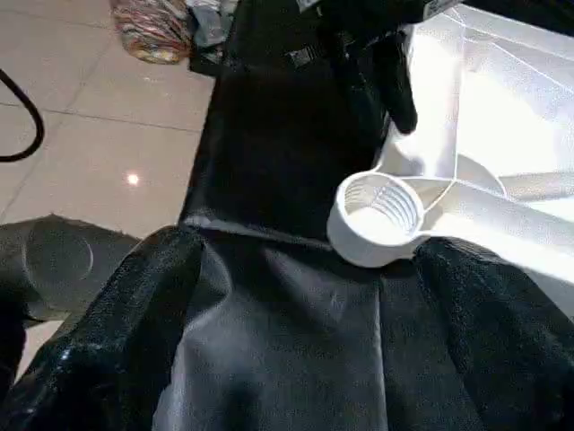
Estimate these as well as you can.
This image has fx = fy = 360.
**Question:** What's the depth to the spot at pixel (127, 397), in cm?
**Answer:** 6.3 centimeters

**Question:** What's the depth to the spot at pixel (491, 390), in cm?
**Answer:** 6.8 centimeters

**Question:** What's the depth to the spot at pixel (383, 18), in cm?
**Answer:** 20.7 centimeters

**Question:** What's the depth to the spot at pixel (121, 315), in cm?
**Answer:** 6.5 centimeters

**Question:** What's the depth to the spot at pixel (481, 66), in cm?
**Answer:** 36.3 centimeters

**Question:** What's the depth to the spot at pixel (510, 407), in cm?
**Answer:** 6.3 centimeters

